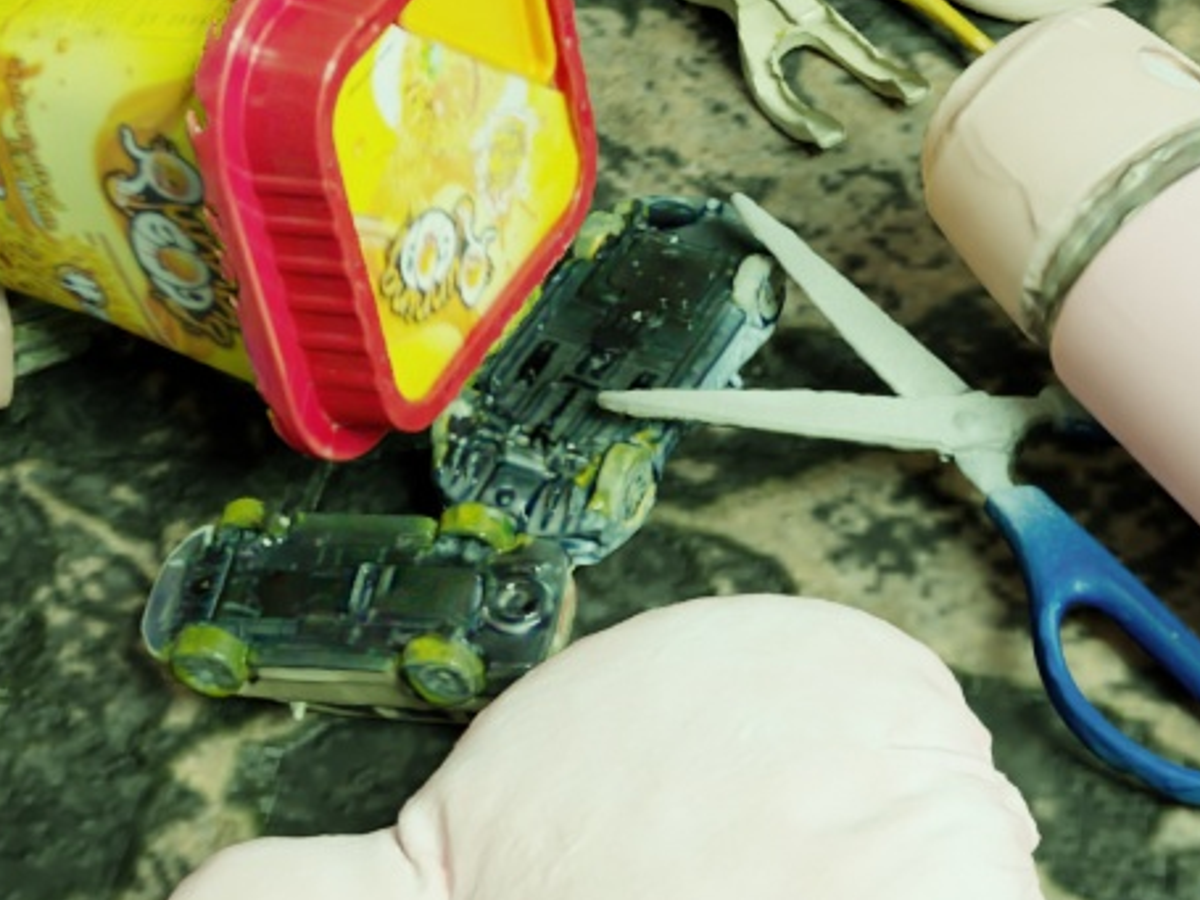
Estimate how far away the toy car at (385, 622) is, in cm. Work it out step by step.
Opposite edges: (147, 605), (574, 613)
True size: about 8.9 cm
Size in pixels = sqrt((574 - 147)^2 + (613 - 605)^2) = 427 px
Focal length: about 2420 px
Distance from the camera = focal length * true size / size in pixels = 2420 * 8.9 / 427 = 50.4 cm
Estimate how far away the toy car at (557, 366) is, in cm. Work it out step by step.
Opposite edges: (726, 204), (487, 508)
True size: about 8.6 cm
Size in pixels = sqrt((726 - 487)^2 + (508 - 204)^2) = 387 px
Distance from the camera = focal length * true size / size in pixels = 2420 * 8.6 / 387 = 53.8 cm
